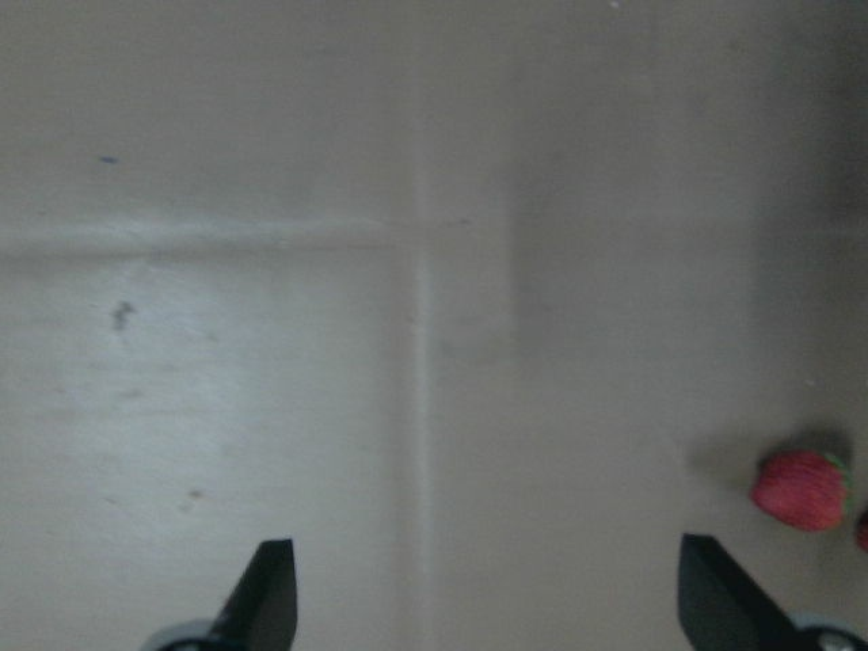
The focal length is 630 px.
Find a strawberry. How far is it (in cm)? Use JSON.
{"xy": [803, 484], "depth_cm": 25.3}
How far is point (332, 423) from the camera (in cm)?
25.7
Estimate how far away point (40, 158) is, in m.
0.238
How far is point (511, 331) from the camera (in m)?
0.250
